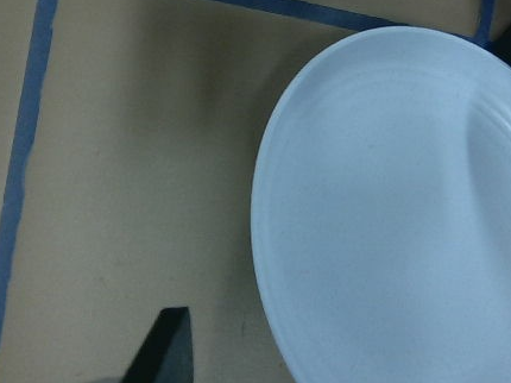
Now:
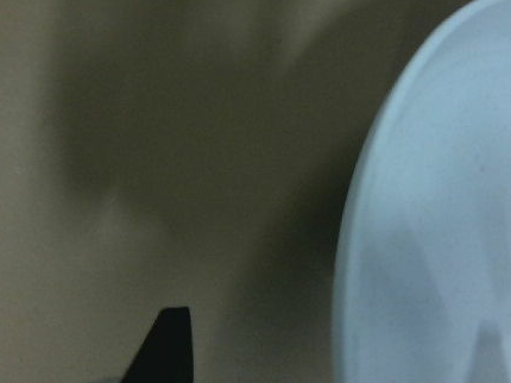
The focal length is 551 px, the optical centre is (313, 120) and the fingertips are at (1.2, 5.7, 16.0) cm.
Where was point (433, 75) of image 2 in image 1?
[323, 85]
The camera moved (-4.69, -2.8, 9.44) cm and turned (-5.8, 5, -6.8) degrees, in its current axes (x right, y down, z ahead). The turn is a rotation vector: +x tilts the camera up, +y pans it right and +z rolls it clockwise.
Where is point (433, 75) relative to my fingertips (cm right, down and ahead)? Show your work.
In image 1: (323, 85)
Lens distortion: small
Without the rotation = (323, 85) rotated by (5.8, -5, 6.8) degrees = (282, 27)
Shift in x = 282 − 433 = -151 px
Pixels from centre = 282 − 313 = -31 px
Depth = (focal length × move right − pixels from centre × move ahead) / shift = (551 × (-4.69) − (-31) × 9.44) / (-151) = (-2584.19 − (-292.64)) / (-151) = -2291.55 / (-151) = 15.2 cm
Right of the camera = (x − centre x) × depth / focal length = (433 − 313) × 15.2 / 551 = 3.3 cm
Down from the camera = (y − centre y) × depth / focal length = (75 − 120) × 15.2 / 551 = -1.2 cm
Offset = (right, down, depth) − fingertips = (3.3, -1.2, 15.2) − (1.2, 5.7, 16.0) = (2.1, -6.9, -0.8) cm
Between the fingers? no
